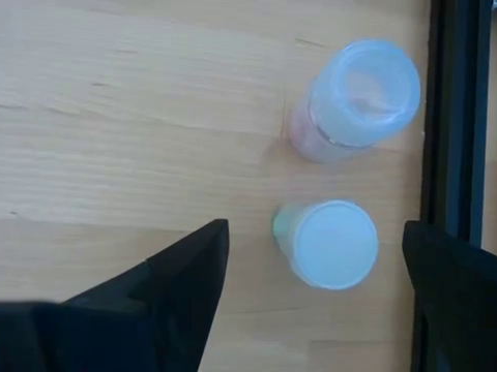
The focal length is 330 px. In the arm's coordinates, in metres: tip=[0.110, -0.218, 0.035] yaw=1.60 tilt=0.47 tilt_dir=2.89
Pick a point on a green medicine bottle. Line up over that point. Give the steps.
Green medicine bottle: at (324, 243)
Where the gripper would land: (319, 240)
Error right in the image: about -0.002 m
Error up in the image: about 0.000 m
Image right, in the arm's axes = (cos(yaw), sin(yaw)) = (cos(1.60), sin(1.60)) = (-0.029, 1.000)
Image up, in the arm's axes = (-sin(yaw), cos(yaw)) = (-1.000, -0.029)
Move = error right * image right + error up * image up = -0.002 * (-0.029, 1.000) + 0.000 * (-1.000, -0.029) = (0.000, -0.002) m
Goal = tip + move = (0.110, -0.218) + (0.000, -0.002) = (0.110, -0.220) m
Distance to move = sqrt(0.000^2 + (-0.002)^2) = 0.002 m
Lined up before the move (within 0.02 m)? 0.002 < 0.02, so yes
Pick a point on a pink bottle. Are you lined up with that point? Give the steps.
Pink bottle: at (354, 98)
Where the gripper would land: (319, 240)
Error right in the image: about 0.008 m
Error up in the image: about 0.043 m
Image right, in the arm's axes = (cos(yaw), sin(yaw)) = (cos(1.60), sin(1.60)) = (-0.029, 1.000)
Image up, in the arm's axes = (-sin(yaw), cos(yaw)) = (-1.000, -0.029)
Move = error right * image right + error up * image up = 0.008 * (-0.029, 1.000) + 0.043 * (-1.000, -0.029) = (-0.043, 0.007) m
Goal = tip + move = (0.110, -0.218) + (-0.043, 0.007) = (0.067, -0.211) m
Distance to move = sqrt((-0.043)^2 + 0.007^2) = 0.044 m
Lined up (within 0.02 m)? 0.044 >= 0.02, so no
